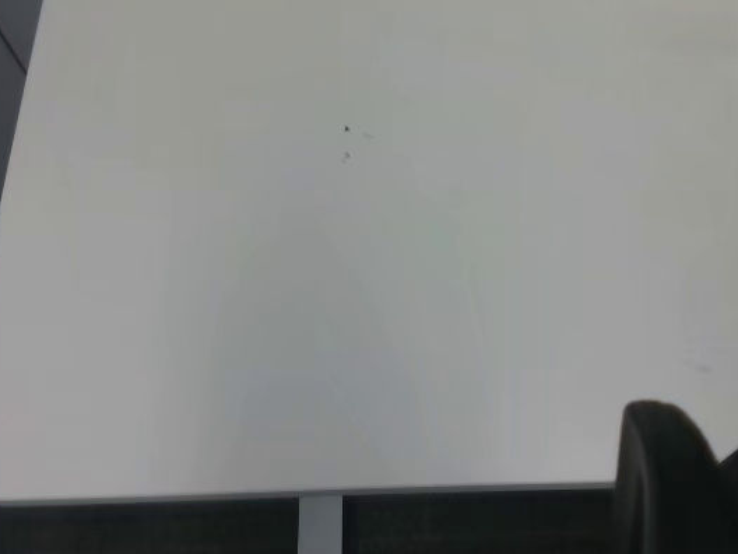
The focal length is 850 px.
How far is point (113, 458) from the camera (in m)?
0.47
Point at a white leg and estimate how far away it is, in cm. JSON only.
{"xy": [320, 544], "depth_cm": 113.7}
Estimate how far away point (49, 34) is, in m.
0.60
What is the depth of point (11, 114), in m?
0.77
